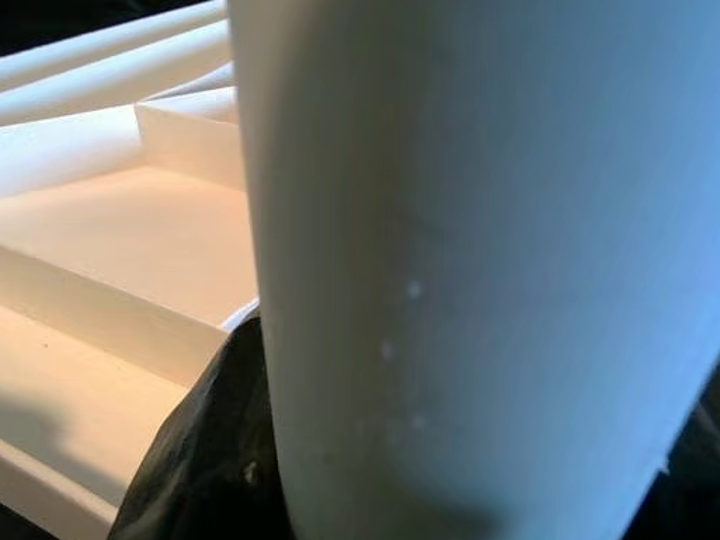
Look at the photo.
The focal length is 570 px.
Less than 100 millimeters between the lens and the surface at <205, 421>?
yep
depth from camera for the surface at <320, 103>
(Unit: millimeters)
50 millimeters
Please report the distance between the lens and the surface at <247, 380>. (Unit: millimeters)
68 millimeters
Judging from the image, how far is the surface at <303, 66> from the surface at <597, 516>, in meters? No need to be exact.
0.05 meters
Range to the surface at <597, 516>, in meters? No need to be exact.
0.06 meters
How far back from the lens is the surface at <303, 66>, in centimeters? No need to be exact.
5 centimeters
